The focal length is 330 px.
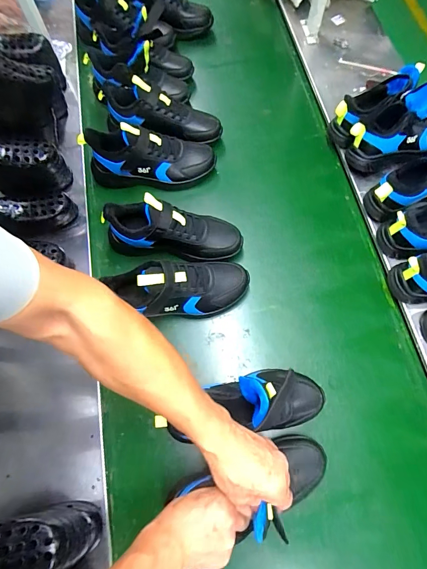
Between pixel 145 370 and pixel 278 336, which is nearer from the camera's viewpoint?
pixel 145 370

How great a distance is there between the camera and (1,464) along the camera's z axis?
541mm

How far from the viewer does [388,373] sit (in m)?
0.593

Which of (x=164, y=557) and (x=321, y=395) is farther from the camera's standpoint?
(x=321, y=395)

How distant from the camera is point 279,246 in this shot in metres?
0.671

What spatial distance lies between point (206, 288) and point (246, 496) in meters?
0.322

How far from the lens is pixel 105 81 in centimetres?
80.6

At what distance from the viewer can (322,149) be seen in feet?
2.482

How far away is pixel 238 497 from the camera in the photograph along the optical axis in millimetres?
376

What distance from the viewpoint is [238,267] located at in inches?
24.43

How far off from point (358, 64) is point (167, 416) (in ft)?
2.917

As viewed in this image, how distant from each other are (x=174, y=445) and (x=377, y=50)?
100.3cm

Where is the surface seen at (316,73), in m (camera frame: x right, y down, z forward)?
(0.265, -0.544, 0.827)

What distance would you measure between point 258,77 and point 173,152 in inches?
14.62

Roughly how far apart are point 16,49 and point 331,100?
74.3cm

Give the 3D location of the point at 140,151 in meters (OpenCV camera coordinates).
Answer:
(-0.150, -0.272, 0.664)

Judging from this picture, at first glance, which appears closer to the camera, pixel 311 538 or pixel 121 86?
pixel 311 538

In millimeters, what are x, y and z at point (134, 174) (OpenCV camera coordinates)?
(-171, -238, 701)

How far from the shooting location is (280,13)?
92.8 centimetres

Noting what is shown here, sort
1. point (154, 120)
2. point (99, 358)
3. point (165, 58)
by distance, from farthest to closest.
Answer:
point (165, 58) → point (154, 120) → point (99, 358)

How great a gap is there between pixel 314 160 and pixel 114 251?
505 mm

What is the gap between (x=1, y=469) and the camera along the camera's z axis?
1.761ft

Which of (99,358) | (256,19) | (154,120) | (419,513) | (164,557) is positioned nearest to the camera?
(99,358)
